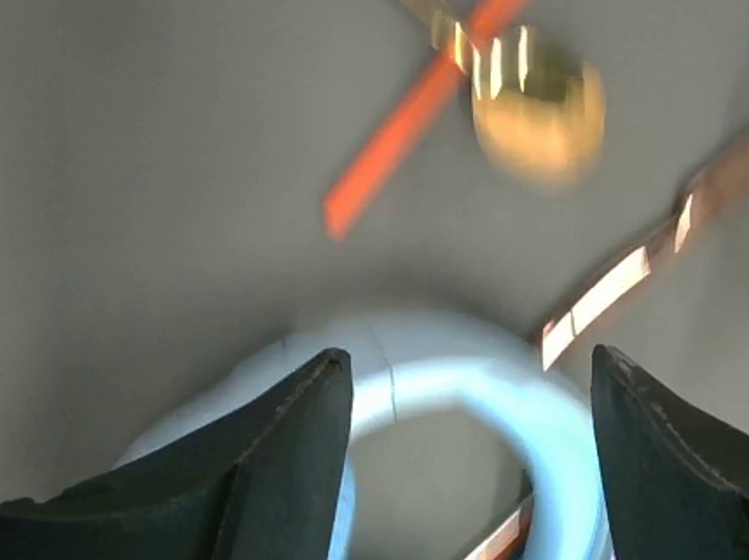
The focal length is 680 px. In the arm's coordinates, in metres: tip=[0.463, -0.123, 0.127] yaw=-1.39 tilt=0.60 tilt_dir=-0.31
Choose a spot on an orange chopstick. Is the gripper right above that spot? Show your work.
Orange chopstick: pixel (344, 203)
Spot straight below the gripper: (381, 234)
Error right in the picture ≈ -0.013 m
Error up in the picture ≈ 0.014 m
Picture right, in the arm's axes = (cos(yaw), sin(yaw)) = (cos(-1.39), sin(-1.39)) = (0.180, -0.984)
Picture up, in the arm's axes = (-sin(yaw), cos(yaw)) = (0.984, 0.180)
Move = error right * picture right + error up * picture up = -0.013 * (0.180, -0.984) + 0.014 * (0.984, 0.180) = (0.011, 0.015) m
Goal = tip + move = (0.463, -0.123) + (0.011, 0.015) = (0.474, -0.108) m
Length of the move = sqrt(0.011^2 + 0.015^2) = 0.019 m
Lined up (within 0.02 m)? 0.019 < 0.02, so yes
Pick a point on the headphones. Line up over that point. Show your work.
Headphones: pixel (423, 361)
Spot straight below the gripper: (381, 234)
Error right in the picture ≈ 0.003 m
Error up in the picture ≈ -0.029 m
Picture right, in the arm's axes = (cos(yaw), sin(yaw)) = (cos(-1.39), sin(-1.39)) = (0.180, -0.984)
Picture up, in the arm's axes = (-sin(yaw), cos(yaw)) = (0.984, 0.180)
Move = error right * picture right + error up * picture up = 0.003 * (0.180, -0.984) + (-0.029) * (0.984, 0.180) = (-0.028, -0.008) m
Goal = tip + move = (0.463, -0.123) + (-0.028, -0.008) = (0.435, -0.131) m
Length of the move = sqrt((-0.028)^2 + (-0.008)^2) = 0.029 m
Lined up already (within 0.02 m)? 0.029 >= 0.02, so no
